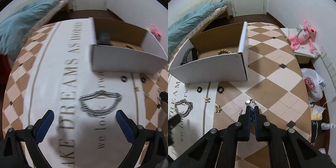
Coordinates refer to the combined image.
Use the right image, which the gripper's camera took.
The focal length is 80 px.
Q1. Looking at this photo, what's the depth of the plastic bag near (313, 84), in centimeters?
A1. approximately 41.3 centimeters

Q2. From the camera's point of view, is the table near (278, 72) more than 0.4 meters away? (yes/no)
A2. no

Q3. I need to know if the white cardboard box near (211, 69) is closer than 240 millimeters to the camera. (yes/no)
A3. yes

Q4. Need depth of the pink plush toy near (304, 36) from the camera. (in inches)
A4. approximately 19.9 inches

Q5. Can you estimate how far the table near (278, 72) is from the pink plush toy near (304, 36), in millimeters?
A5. approximately 680 millimeters

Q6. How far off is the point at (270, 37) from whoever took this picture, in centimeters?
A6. approximately 22.0 centimeters

